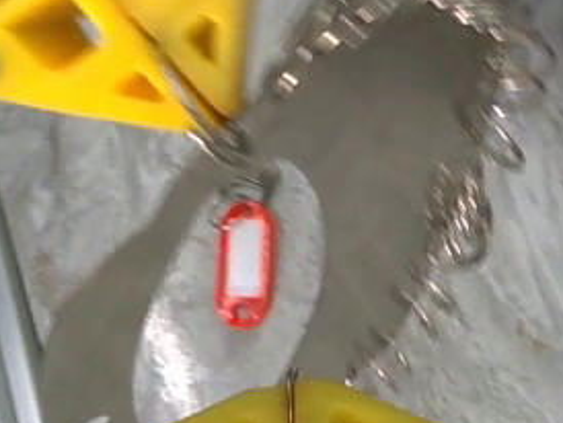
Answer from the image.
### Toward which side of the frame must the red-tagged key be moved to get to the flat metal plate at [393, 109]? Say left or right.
right

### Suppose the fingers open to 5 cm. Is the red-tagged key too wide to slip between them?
No.

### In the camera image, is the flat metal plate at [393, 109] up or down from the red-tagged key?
up

